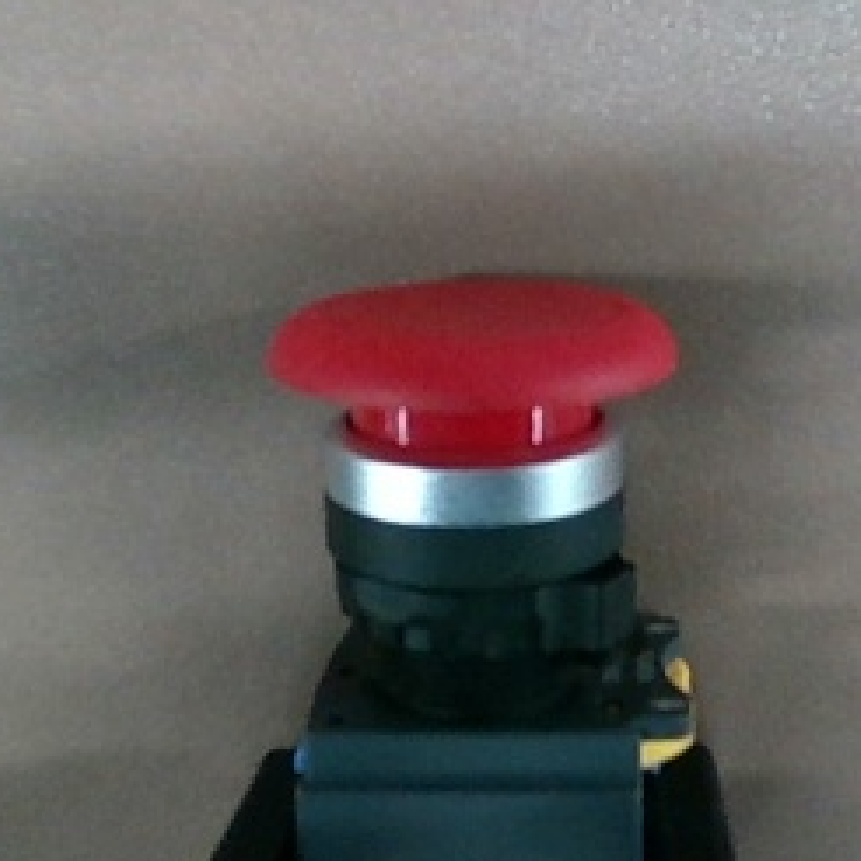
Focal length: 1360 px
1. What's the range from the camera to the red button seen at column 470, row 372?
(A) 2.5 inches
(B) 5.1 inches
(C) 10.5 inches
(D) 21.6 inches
(B)
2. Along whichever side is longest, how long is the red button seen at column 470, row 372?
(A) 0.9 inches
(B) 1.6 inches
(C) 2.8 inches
(B)
